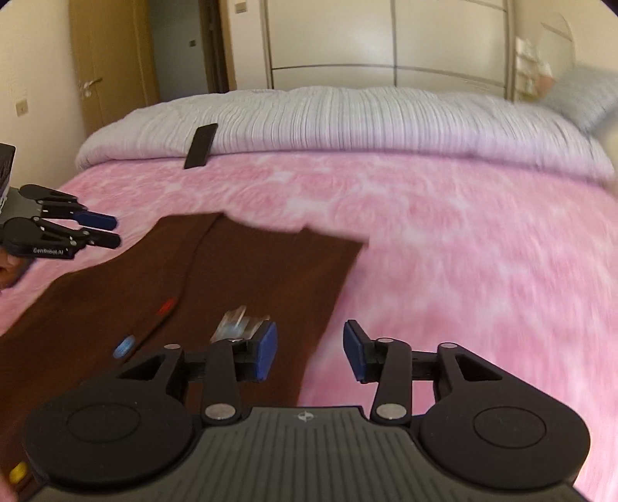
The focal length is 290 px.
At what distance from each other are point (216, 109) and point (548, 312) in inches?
37.92

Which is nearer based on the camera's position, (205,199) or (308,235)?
(308,235)

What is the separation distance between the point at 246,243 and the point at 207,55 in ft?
9.630

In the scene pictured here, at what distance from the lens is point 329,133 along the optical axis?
26.03 inches

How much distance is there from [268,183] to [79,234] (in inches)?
15.53

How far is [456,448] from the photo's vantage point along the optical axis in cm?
4.3

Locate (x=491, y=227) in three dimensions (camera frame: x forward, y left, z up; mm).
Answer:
(411, -307, 64)

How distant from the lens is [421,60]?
4.770ft

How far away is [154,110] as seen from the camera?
2.908 feet

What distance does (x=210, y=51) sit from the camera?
2199 mm

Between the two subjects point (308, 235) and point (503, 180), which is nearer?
point (308, 235)

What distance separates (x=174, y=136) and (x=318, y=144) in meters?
0.464

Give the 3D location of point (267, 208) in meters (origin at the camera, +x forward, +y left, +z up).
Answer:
(0.491, 0.072, 0.099)

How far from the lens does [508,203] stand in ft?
1.535

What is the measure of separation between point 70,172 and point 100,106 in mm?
498

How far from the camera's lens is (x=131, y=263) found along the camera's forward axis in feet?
1.231

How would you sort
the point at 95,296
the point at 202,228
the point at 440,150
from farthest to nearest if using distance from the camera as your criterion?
the point at 440,150 > the point at 202,228 > the point at 95,296

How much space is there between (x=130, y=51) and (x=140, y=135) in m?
1.493

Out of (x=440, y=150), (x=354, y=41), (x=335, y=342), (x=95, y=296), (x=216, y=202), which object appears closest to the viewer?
(x=335, y=342)

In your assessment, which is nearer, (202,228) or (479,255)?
(479,255)

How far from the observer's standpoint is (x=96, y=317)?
0.926 feet

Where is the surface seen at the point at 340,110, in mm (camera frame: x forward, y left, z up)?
(665, -83, 402)

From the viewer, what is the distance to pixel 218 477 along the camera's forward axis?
0.038 m
